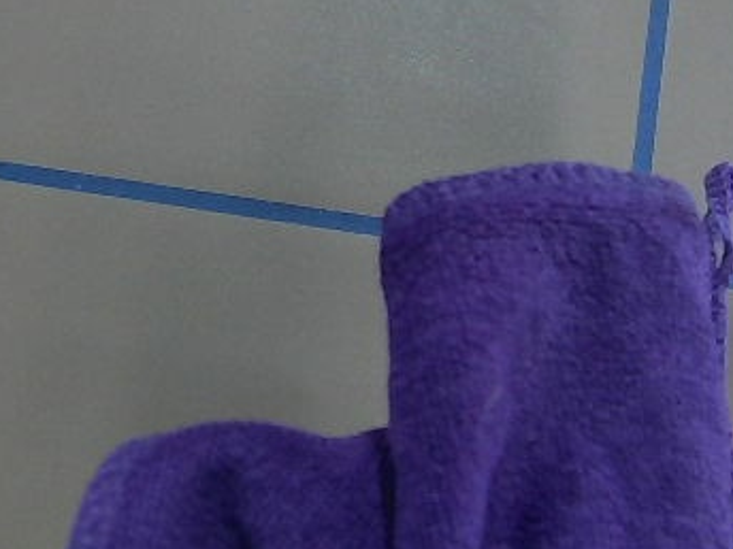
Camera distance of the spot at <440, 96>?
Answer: about 523 millimeters
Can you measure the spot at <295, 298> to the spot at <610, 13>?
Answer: about 229 millimeters
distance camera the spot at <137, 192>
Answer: about 515 millimeters
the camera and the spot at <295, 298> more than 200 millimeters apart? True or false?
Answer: true
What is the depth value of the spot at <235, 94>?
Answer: about 523 millimeters
